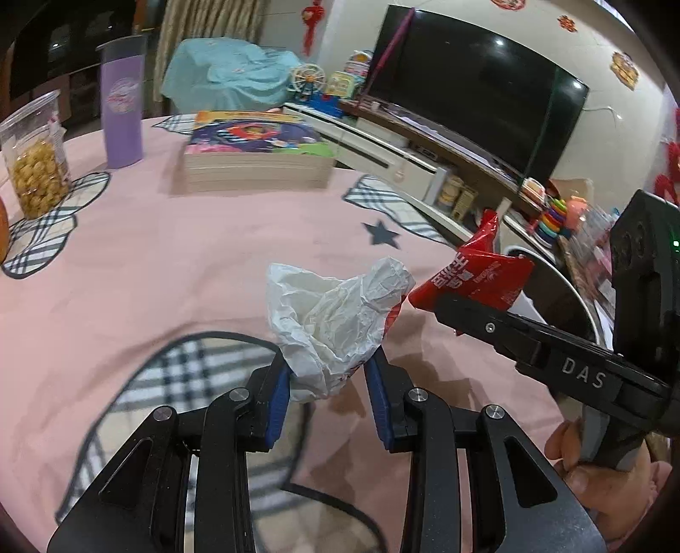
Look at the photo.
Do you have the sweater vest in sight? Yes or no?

No.

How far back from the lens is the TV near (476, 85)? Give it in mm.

About 904 millimetres from the camera.

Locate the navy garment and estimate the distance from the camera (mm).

I don't see a navy garment.

